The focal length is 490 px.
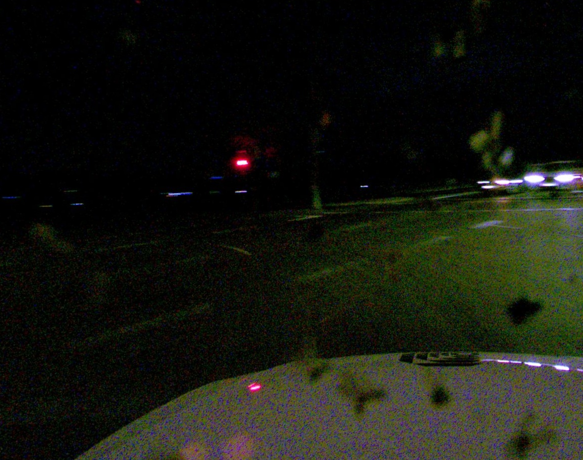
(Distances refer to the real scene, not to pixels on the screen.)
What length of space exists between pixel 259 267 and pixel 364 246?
2.42m

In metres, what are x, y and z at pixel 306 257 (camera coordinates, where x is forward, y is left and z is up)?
(9.79, -0.31, -0.52)

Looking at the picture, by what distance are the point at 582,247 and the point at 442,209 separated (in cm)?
955

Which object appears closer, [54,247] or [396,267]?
[396,267]

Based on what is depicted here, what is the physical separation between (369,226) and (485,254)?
5908mm

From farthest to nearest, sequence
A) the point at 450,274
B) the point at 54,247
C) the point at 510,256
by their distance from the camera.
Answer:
the point at 54,247 → the point at 510,256 → the point at 450,274

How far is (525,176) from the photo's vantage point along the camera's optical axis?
83.4 feet

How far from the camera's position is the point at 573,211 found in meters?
13.2

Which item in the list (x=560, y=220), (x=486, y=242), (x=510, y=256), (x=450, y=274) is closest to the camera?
(x=450, y=274)

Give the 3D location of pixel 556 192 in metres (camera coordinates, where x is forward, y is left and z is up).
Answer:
(22.49, -13.22, 1.69)

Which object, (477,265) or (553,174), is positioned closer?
(477,265)

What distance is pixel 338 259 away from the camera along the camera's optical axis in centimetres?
904

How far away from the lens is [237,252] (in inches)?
436

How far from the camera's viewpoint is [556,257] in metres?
7.25

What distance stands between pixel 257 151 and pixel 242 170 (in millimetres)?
9367

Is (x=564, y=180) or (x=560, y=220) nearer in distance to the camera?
(x=560, y=220)

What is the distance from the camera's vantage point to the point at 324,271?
810 cm

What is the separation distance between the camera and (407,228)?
12.8 meters

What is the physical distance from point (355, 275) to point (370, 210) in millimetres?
11419

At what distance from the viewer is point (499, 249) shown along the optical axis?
8.46m

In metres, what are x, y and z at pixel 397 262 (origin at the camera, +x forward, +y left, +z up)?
(8.24, -1.75, -0.56)

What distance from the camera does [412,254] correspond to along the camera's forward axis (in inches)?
348

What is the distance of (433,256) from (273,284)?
284cm
